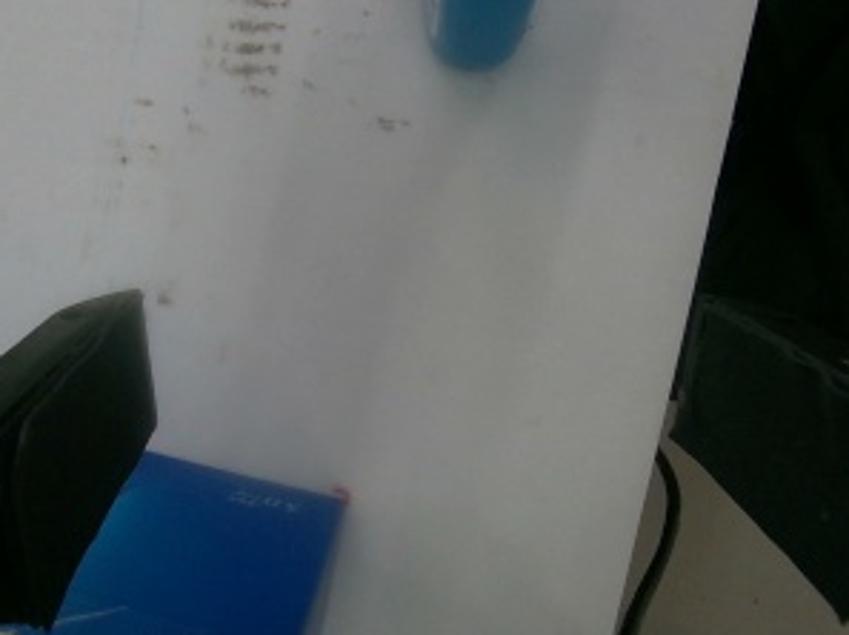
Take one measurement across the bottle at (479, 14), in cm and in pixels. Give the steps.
Real size ~ 4.2 cm
Opposite edges: (430, 14), (527, 14)
Size in the image = 527 - 430 = 97 px
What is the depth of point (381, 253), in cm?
31.1
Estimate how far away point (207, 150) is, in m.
0.319
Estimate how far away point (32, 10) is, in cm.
32.7
